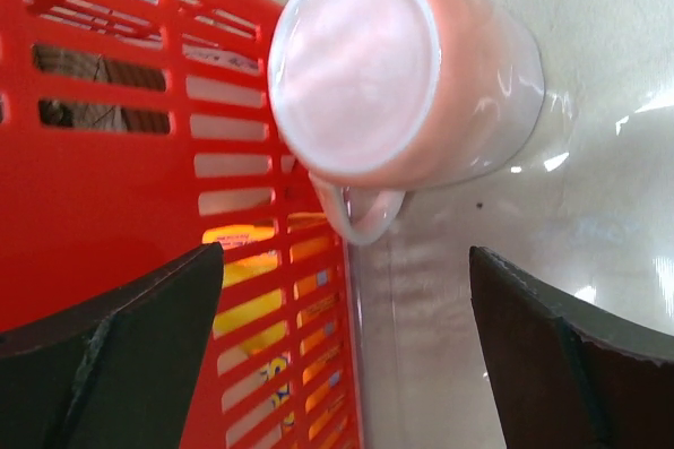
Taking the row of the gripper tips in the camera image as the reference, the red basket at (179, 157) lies above it.
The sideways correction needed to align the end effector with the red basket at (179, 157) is 59 mm to the left.
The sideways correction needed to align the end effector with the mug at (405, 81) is 19 mm to the right.
